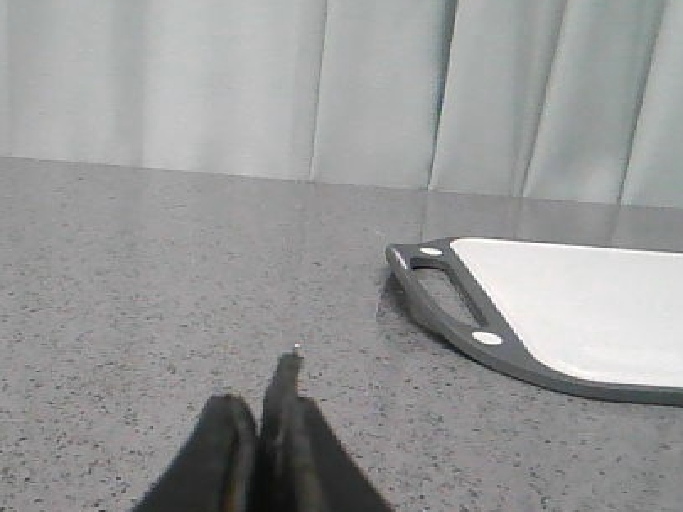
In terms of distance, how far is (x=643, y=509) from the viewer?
0.32 meters

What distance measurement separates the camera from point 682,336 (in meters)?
0.48

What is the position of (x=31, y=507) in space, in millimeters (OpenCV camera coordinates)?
(-103, 84, 268)

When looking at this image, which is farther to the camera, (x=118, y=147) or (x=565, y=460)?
(x=118, y=147)

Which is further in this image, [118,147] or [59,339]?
[118,147]

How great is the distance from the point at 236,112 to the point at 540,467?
50.9 cm

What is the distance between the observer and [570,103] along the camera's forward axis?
0.79m

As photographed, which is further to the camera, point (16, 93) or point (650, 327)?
point (16, 93)

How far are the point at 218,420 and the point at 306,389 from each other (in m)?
0.27

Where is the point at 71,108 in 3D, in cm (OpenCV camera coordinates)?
(-24.8, -13.6, 74.5)

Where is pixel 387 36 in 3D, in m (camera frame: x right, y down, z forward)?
(0.040, -0.197, 0.751)

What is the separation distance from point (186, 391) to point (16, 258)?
0.20 metres

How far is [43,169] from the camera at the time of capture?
72.6 centimetres

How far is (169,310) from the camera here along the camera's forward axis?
445 millimetres

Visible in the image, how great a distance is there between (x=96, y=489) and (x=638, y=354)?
28.8 centimetres

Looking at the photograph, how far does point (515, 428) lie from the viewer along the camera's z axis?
0.36m

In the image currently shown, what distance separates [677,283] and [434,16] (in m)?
0.32

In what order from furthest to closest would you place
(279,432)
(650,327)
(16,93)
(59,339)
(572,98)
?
(572,98), (16,93), (650,327), (59,339), (279,432)

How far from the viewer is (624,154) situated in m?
0.82

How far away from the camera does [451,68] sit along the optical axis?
30.12 inches

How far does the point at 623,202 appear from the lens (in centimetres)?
83.3

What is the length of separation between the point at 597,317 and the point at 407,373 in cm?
14.5

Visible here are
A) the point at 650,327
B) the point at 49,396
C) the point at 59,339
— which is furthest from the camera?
the point at 650,327
